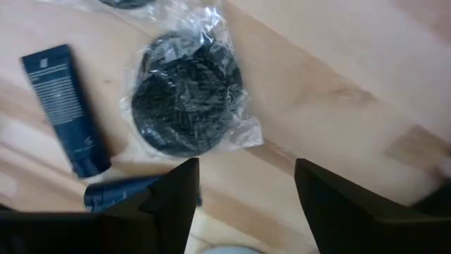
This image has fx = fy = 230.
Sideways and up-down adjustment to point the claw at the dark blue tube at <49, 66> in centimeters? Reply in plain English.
That's 14.0 cm left and 3.9 cm up.

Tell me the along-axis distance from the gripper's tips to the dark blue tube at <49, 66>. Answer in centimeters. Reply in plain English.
Approx. 7.5 cm.

